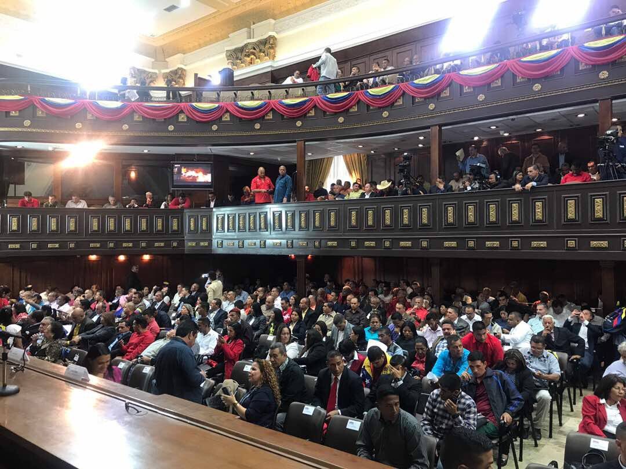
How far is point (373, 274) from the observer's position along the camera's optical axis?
50.1 ft

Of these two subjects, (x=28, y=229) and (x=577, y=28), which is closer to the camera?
(x=577, y=28)

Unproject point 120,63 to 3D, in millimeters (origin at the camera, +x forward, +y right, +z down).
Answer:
(20578, -8321, -7370)

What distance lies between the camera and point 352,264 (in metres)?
15.9

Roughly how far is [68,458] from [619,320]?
761cm

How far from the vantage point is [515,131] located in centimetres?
1283

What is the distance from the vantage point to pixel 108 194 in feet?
55.1

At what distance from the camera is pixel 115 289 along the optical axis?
16.0m

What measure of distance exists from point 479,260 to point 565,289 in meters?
2.19

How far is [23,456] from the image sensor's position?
2924mm

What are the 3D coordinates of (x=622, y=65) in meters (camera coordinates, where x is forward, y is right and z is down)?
(8.93, 5.79, -3.18)

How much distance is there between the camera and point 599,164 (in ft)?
27.5

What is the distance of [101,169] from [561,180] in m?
14.4

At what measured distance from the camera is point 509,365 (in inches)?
209

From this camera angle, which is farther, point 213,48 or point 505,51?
point 213,48

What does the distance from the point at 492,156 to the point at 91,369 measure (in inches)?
482

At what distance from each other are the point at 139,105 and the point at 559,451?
1369 centimetres

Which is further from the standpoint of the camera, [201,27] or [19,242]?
[201,27]

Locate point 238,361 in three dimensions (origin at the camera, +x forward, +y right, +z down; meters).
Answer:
(6.19, -0.97, 1.65)

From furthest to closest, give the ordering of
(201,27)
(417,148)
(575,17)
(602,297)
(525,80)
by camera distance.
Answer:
1. (201,27)
2. (417,148)
3. (575,17)
4. (525,80)
5. (602,297)

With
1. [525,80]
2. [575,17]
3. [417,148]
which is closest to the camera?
[525,80]

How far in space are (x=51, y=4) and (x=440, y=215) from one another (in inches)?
664

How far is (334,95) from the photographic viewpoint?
42.8 feet
